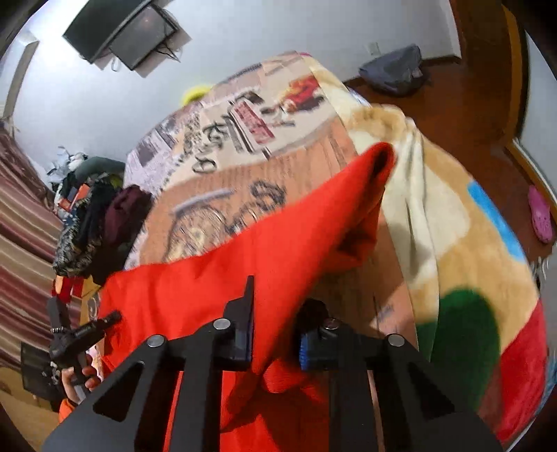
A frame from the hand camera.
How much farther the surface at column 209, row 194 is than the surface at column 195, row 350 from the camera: 10.8 in.
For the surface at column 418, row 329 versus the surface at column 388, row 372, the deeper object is the surface at column 418, row 329.
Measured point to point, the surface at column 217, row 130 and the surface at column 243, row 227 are 14.4 in apart.
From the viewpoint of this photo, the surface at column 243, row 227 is 11.3 in away.
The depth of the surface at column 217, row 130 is 20.4 in.
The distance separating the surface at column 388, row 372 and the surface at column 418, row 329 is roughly 2.5 in.
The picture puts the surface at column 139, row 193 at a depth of 18.0 in.
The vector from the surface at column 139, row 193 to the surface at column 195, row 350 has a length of 20.3 in.
